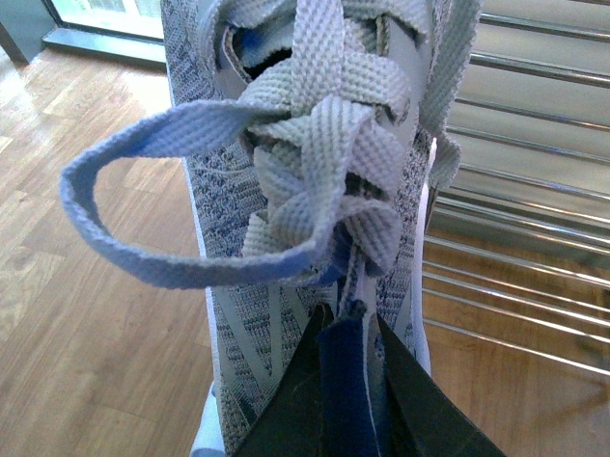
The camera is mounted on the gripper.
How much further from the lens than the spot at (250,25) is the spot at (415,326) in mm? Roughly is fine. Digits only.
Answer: 36
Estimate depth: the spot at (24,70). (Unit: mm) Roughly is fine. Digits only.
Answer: 1045
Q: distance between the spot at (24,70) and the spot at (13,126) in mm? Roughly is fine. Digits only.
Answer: 215
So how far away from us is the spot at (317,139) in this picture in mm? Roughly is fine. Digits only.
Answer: 64
